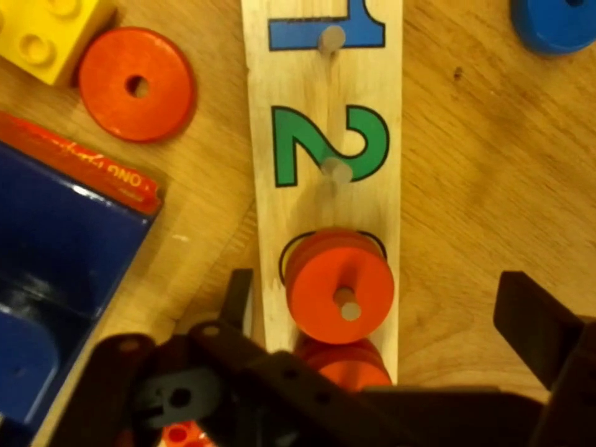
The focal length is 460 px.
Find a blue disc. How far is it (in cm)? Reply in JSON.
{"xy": [559, 25], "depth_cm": 16.0}
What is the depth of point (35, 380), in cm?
9.6
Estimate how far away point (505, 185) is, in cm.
18.3
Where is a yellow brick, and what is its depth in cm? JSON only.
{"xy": [37, 31], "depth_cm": 13.2}
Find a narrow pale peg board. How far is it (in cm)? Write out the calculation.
Location: (318, 94)
Opposite edges: (256, 190), (400, 190)
Span in the image = 400 − 256 = 144 px
Physical span ≈ 5.3 cm
Distance = focal length × physical span ÷ span in the image = 460 × 5.3 ÷ 144 = 16.9 cm
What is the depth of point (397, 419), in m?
0.081
